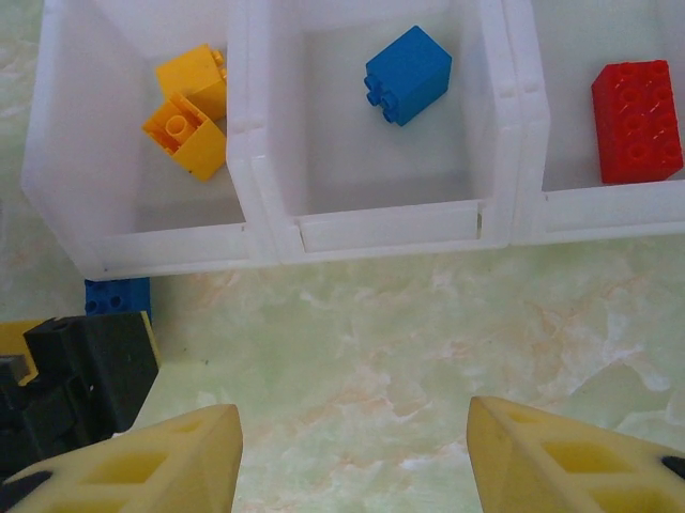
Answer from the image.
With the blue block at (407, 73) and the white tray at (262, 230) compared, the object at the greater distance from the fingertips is the blue block.
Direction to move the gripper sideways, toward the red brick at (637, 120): right.
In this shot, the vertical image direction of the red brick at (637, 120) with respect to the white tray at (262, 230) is up.
